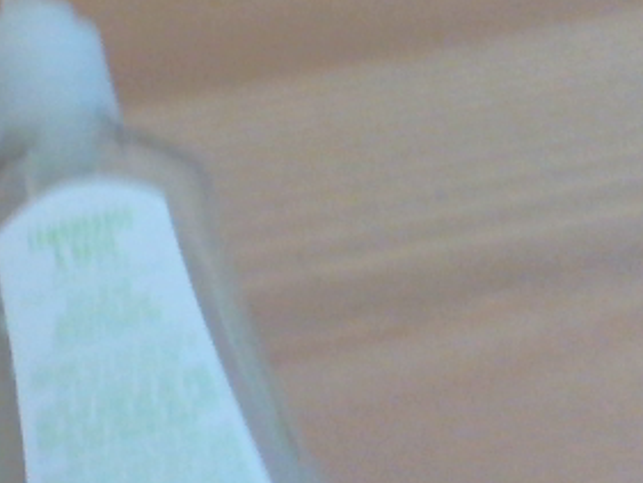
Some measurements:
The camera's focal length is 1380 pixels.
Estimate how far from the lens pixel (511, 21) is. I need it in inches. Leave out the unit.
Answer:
12.2
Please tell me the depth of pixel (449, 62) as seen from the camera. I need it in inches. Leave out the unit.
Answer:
12.0
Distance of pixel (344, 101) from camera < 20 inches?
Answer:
Yes
